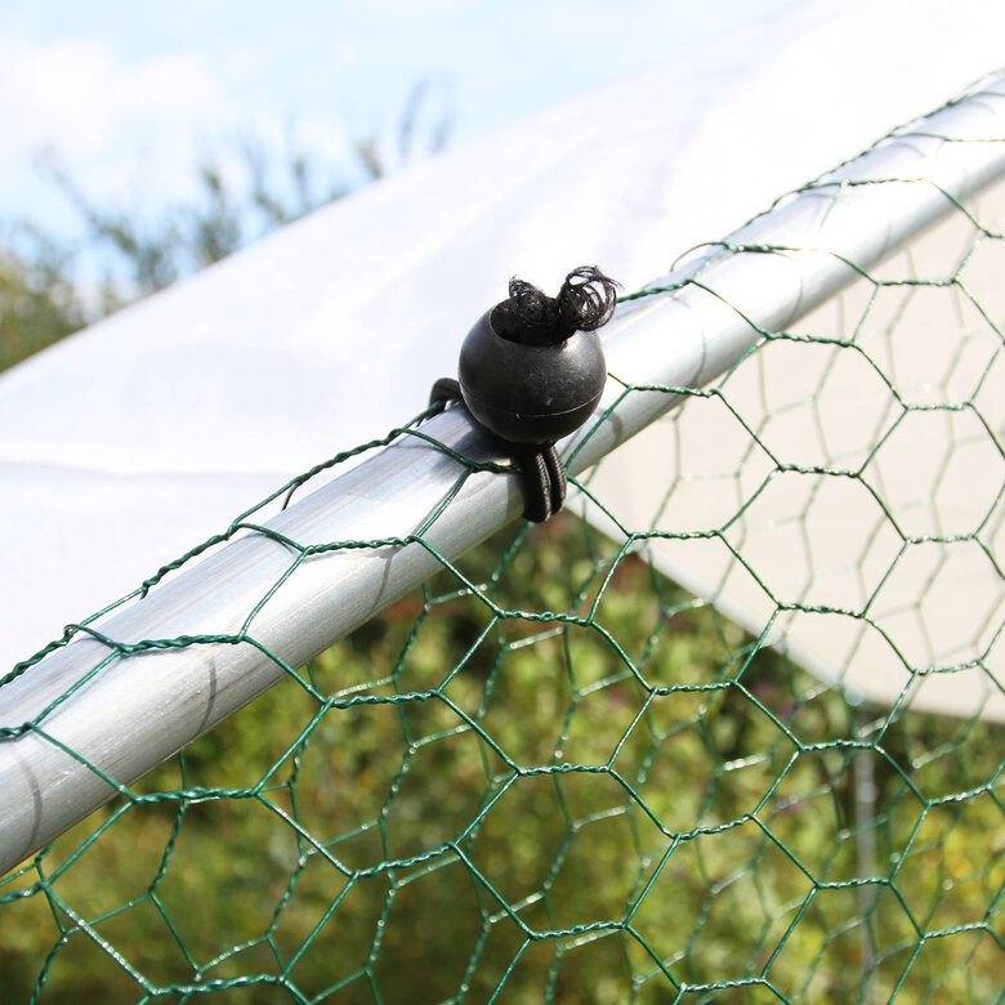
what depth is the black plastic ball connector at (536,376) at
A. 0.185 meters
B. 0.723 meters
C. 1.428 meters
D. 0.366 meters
D
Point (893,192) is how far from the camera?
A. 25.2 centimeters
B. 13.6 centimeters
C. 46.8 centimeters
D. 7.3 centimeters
C
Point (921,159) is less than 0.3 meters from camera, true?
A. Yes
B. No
B
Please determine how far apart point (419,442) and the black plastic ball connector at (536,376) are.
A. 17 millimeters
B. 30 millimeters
B
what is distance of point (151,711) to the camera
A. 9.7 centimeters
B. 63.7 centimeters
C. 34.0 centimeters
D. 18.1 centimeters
C
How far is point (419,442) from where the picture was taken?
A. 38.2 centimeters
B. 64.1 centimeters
A
